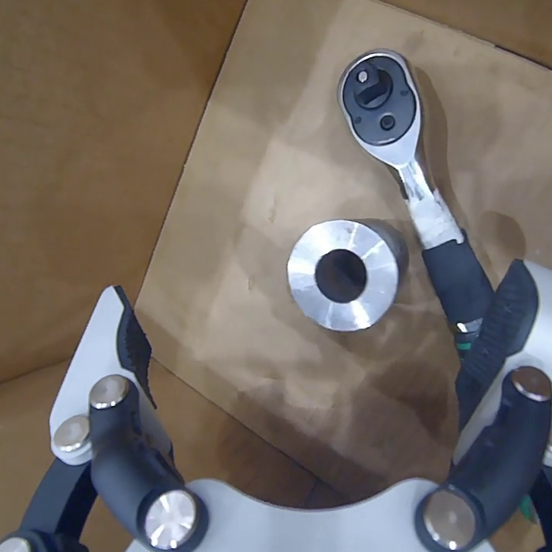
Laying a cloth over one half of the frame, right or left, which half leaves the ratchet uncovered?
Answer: Left.
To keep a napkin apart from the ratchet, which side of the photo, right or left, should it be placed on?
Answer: Left.
